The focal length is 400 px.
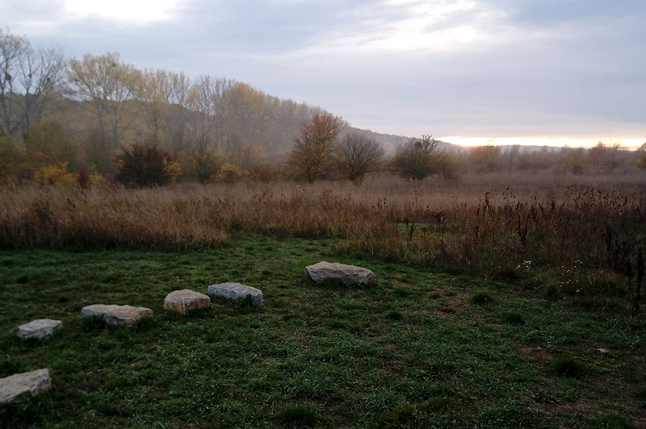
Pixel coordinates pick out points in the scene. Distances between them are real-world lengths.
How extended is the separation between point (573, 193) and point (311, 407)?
51.4 feet

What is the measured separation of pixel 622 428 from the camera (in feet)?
8.93

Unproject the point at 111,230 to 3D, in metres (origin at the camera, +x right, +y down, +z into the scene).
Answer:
(-4.29, 0.32, 8.06)

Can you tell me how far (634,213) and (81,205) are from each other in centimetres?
1243

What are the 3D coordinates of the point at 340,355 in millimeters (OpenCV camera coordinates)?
(164, 1329, 3740)

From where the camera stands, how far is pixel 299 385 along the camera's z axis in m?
3.19

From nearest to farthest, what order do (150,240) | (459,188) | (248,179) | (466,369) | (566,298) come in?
1. (466,369)
2. (566,298)
3. (150,240)
4. (459,188)
5. (248,179)

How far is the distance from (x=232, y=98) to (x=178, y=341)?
4982 centimetres

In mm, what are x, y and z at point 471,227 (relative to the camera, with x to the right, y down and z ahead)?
(3267, 294, 8742)

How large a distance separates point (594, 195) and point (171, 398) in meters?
13.3

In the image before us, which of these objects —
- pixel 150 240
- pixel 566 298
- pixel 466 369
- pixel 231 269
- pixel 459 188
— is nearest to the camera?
pixel 466 369

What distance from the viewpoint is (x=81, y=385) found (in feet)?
10.2

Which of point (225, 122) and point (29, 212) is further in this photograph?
point (225, 122)

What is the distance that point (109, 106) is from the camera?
3731 centimetres

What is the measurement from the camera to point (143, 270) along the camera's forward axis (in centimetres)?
641

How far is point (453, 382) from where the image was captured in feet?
10.7

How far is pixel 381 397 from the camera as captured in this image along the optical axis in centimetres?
303

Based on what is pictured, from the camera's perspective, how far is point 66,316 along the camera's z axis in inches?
177

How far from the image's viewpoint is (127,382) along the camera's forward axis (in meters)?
3.16

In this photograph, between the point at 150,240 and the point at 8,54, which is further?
the point at 8,54

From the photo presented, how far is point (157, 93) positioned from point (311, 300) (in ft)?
135

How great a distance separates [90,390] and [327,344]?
2.05 meters
